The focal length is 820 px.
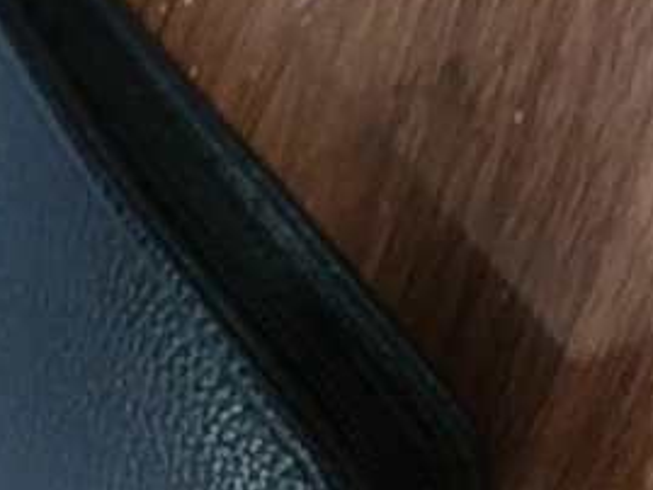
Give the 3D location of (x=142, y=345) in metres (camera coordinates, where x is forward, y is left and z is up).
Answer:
(0.114, 0.026, -0.014)

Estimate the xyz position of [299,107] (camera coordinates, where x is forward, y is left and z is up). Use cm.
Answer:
(13.9, 0.5, 2.3)

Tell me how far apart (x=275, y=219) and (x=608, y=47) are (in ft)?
0.196

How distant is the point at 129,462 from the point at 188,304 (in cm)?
2.8

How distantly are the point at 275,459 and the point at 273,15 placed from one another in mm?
79

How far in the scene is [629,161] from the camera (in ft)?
0.369

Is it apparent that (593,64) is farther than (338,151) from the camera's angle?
No

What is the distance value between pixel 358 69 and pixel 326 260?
0.032m

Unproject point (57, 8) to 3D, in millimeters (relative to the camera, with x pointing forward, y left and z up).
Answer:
(148, 52, 45)

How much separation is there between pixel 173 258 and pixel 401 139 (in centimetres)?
4.2

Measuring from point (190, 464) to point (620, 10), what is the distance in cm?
9.0

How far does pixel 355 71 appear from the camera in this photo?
5.25 inches

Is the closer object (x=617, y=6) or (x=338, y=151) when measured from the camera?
(x=617, y=6)

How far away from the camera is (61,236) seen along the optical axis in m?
0.122

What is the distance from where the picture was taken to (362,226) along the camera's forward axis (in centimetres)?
13.3

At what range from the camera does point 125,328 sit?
115 millimetres

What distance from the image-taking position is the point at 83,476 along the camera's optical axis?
123 millimetres

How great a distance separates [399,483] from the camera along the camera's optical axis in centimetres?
10.7

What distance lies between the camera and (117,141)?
0.124 metres

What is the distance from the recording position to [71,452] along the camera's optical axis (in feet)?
0.409
